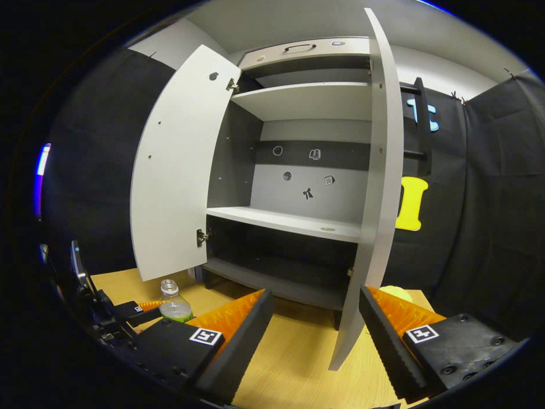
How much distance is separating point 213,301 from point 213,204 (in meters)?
0.40

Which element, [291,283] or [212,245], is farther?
[212,245]

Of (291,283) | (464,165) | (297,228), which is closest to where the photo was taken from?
(297,228)

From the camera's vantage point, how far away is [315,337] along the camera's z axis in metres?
0.41

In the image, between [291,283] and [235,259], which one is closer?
[291,283]

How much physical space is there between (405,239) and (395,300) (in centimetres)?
95.3

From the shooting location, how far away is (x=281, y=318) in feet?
1.69

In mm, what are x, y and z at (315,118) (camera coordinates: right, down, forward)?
(154, -386, 654)

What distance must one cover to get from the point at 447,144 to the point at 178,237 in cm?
139.4

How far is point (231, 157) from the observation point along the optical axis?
2.128 ft

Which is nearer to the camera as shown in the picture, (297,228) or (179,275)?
(297,228)

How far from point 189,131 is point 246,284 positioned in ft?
1.78

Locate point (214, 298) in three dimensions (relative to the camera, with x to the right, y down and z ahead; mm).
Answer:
(-244, 398, 608)

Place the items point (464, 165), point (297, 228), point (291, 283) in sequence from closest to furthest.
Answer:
point (297, 228), point (291, 283), point (464, 165)

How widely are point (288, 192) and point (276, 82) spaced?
21.39 inches

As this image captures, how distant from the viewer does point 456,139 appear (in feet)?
2.11

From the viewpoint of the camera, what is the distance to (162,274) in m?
0.44

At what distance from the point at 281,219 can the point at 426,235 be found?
2.749 feet

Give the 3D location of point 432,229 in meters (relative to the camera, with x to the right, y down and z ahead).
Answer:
(0.865, 0.156, 0.738)

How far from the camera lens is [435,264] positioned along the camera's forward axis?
72.4 cm

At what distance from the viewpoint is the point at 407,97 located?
75.6 cm

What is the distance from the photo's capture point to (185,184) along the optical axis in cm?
49.3

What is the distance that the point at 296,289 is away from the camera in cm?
52.0
